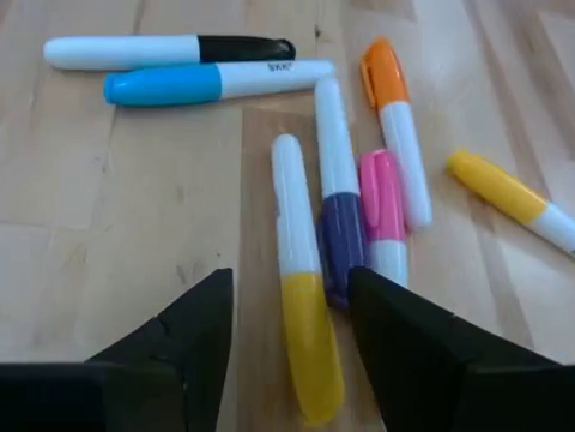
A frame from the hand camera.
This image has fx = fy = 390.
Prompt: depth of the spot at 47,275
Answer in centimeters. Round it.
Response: Approximately 10 cm.

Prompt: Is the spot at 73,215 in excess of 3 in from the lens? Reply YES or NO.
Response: YES.

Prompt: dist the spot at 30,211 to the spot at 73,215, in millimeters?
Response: Approximately 11 mm.

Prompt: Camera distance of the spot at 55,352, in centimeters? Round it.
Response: Approximately 9 cm.

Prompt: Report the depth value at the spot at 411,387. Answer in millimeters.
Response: Approximately 74 mm.

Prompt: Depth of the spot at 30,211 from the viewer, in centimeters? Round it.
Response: Approximately 10 cm.

